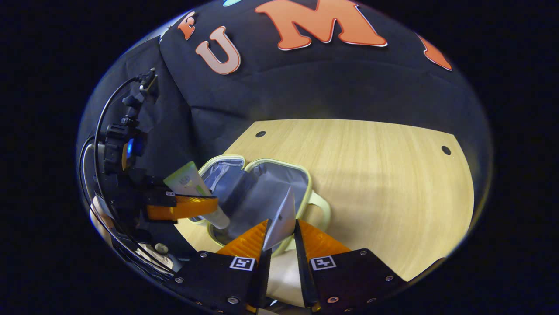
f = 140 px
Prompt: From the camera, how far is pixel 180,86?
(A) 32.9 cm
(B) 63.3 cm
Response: (B) 63.3 cm

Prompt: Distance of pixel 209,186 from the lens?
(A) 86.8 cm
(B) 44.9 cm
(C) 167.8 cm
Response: (B) 44.9 cm

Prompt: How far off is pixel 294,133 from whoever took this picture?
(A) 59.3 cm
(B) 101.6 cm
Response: (A) 59.3 cm

